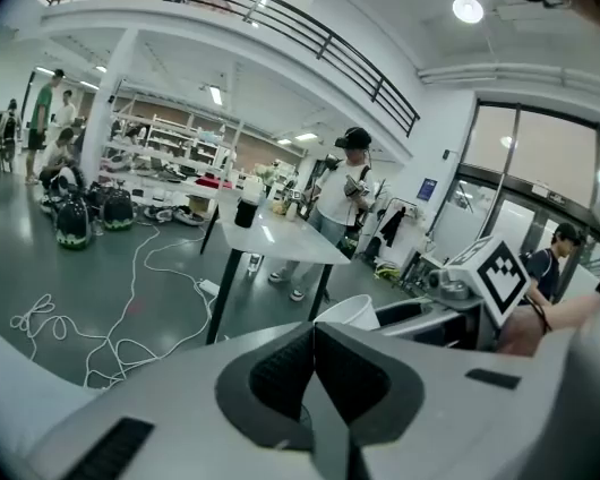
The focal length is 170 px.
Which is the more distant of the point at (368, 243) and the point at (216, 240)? the point at (368, 243)
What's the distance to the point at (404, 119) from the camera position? 2.96 m
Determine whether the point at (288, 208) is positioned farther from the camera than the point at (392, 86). no
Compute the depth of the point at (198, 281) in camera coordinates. 1.33 m
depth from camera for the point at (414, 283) 2.89 m
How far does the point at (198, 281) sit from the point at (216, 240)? 0.85 m
